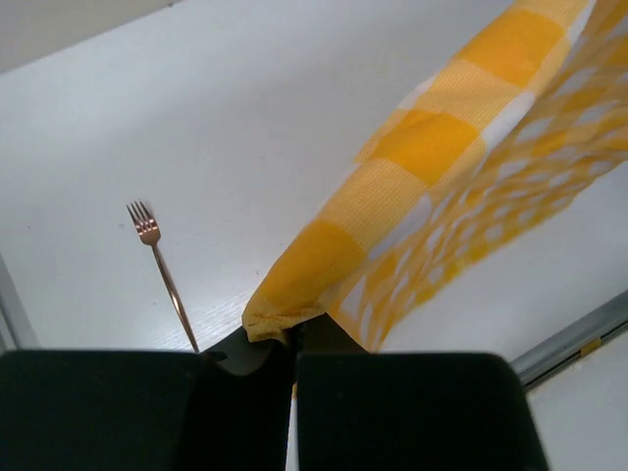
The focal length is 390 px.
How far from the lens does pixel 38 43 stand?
539 mm

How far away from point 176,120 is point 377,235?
1.702ft

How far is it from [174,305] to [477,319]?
1.343 ft

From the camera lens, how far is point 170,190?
0.531 m

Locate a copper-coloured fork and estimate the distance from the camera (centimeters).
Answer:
[163,270], 50.8 centimeters

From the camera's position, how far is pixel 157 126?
0.547 metres

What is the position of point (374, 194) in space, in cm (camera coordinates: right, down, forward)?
(1.7, -1.3, 11.0)

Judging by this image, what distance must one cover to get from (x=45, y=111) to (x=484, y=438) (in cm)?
67.7

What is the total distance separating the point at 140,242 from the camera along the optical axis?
0.517m

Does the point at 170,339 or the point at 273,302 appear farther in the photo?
the point at 170,339

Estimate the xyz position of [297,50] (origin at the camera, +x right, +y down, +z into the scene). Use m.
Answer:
(-0.025, -0.285, 0.580)

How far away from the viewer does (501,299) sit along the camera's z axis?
1.755 feet

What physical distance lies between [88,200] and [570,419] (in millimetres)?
712

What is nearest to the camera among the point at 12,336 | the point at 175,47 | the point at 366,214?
the point at 366,214

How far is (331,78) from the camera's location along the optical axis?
1.886ft

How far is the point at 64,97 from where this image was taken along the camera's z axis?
0.547 metres

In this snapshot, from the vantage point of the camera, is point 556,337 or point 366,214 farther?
point 556,337

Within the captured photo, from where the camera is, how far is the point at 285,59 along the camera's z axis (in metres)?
0.576
